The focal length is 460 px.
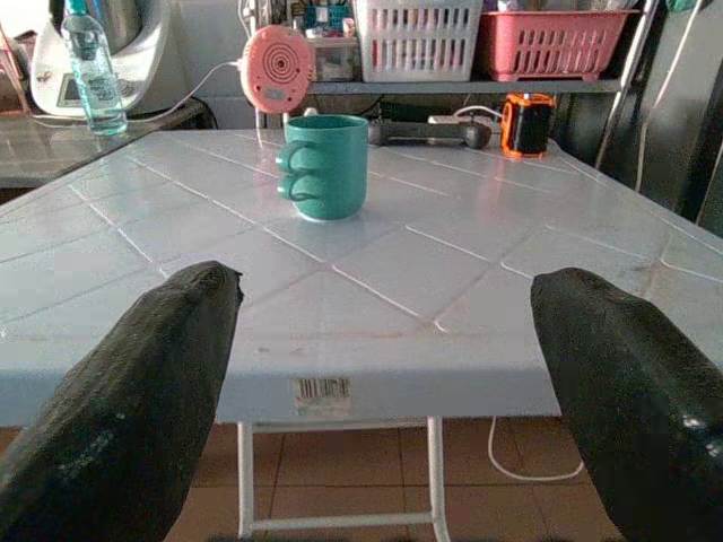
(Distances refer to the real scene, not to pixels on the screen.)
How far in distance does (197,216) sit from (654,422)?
0.465m

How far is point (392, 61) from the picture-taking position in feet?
2.880

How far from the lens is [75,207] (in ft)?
1.646

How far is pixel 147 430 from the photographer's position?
0.061 metres

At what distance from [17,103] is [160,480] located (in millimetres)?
1415

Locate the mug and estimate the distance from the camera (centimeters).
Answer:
(327, 165), 42.4 centimeters

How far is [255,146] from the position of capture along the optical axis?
77.7 centimetres

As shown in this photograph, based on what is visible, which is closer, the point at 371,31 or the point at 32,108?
the point at 371,31

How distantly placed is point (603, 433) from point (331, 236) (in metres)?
0.360

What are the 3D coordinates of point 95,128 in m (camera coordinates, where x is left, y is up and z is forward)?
(0.508, 0.263, 0.867)

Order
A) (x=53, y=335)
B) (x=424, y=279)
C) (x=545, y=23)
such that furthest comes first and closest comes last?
1. (x=545, y=23)
2. (x=424, y=279)
3. (x=53, y=335)

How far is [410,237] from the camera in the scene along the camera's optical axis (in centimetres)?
42.3

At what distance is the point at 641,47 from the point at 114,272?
38.30 inches

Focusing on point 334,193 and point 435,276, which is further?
point 334,193

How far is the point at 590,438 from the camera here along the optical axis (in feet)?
0.252

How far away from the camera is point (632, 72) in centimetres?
87.9

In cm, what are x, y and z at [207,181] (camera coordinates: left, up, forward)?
(19.9, 10.9, 58.6)

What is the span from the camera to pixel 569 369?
8.7 centimetres
